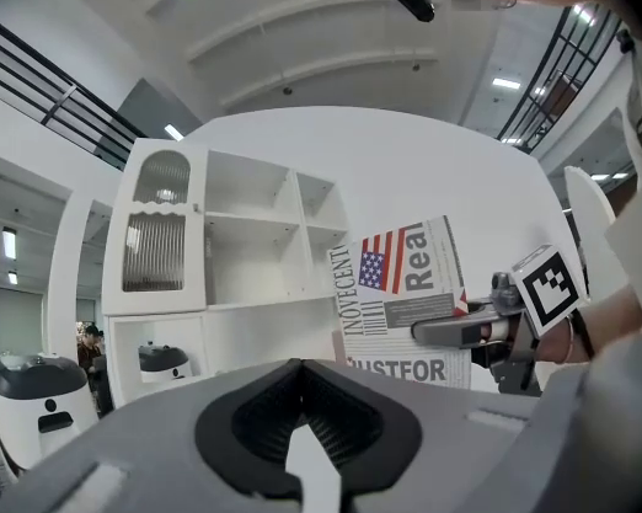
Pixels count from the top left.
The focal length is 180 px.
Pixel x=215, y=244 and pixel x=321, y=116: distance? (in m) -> 1.343 metres
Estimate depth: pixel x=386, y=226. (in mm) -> 866 millimetres
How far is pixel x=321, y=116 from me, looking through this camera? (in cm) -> 135.8 centimetres
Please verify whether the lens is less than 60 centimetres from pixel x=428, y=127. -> no
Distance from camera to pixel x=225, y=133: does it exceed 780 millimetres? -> yes
